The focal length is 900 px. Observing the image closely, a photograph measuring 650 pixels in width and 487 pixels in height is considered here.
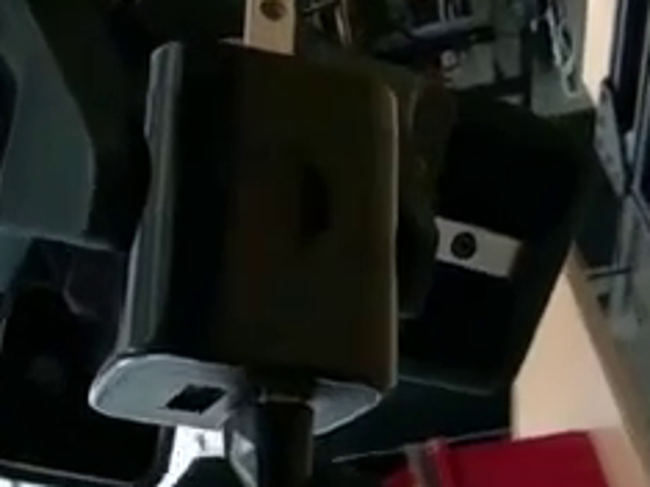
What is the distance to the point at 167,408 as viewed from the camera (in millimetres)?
110

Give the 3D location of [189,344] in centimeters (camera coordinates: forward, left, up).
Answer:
(9.8, 1.5, -1.1)

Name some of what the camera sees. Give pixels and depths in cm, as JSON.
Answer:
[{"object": "USB plug", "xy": [266, 446], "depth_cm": 9.8}]

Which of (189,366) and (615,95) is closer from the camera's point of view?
(189,366)

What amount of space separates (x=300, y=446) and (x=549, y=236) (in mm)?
126

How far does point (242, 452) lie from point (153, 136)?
3.8cm

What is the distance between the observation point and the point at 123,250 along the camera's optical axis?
0.109 m

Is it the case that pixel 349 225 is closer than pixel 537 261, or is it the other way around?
pixel 349 225

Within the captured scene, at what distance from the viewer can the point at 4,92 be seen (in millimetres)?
145

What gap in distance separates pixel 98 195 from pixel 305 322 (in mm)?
31

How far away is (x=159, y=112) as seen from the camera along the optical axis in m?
0.105

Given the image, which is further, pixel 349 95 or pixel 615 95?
pixel 615 95

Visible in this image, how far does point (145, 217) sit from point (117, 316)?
1.2cm

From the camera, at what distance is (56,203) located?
0.118 m

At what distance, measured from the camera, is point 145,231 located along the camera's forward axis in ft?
0.338

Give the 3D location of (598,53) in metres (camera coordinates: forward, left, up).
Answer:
(0.656, -0.181, 0.126)

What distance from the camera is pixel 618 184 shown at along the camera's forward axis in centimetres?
66.5

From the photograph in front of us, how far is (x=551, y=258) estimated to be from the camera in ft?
0.696
